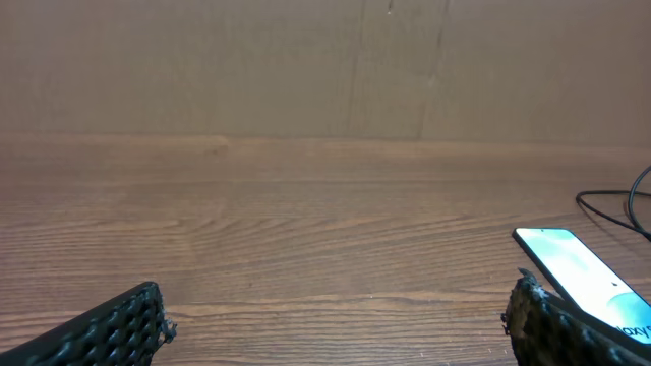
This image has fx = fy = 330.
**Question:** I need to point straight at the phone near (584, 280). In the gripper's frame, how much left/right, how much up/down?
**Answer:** 0.269 metres to the right; 0.167 metres down.

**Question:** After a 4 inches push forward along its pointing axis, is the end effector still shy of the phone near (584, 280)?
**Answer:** Yes.

